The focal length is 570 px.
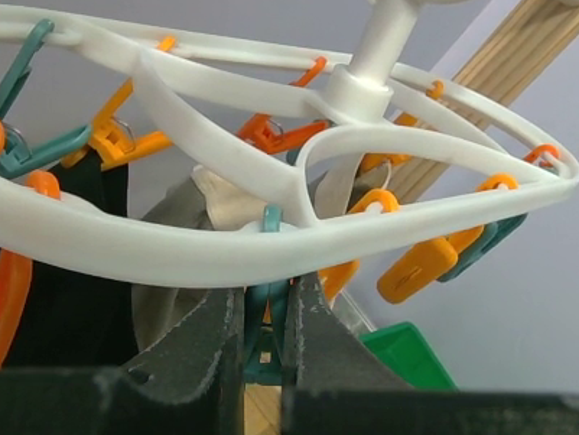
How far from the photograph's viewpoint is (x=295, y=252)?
0.124 m

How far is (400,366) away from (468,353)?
11.1 centimetres

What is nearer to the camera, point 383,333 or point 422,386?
point 422,386

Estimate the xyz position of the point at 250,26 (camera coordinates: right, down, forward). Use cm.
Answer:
(-3.7, -18.4, 54.0)

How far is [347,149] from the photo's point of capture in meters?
0.191

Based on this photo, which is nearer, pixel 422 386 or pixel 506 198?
pixel 422 386

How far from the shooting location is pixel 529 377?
0.849 meters

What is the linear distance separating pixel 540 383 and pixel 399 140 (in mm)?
771

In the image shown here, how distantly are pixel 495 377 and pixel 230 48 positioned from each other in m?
0.801

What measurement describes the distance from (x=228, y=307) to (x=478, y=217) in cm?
11.1

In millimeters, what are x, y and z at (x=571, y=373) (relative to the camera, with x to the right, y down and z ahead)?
(407, 225, 810)

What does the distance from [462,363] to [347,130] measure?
0.811 m

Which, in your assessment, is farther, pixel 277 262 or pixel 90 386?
pixel 277 262

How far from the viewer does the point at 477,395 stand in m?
0.033

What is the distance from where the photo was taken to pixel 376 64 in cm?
20.1

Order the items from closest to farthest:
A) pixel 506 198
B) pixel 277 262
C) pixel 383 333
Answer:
1. pixel 277 262
2. pixel 506 198
3. pixel 383 333

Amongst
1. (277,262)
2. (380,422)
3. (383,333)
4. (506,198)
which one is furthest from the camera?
(383,333)

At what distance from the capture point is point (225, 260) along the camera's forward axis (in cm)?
11.7

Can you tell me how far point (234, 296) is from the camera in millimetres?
114

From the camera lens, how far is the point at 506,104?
1.456 feet

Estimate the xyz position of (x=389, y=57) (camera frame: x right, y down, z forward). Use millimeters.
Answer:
(36, -57, 200)

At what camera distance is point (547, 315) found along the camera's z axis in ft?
2.686

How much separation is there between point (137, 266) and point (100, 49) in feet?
0.364
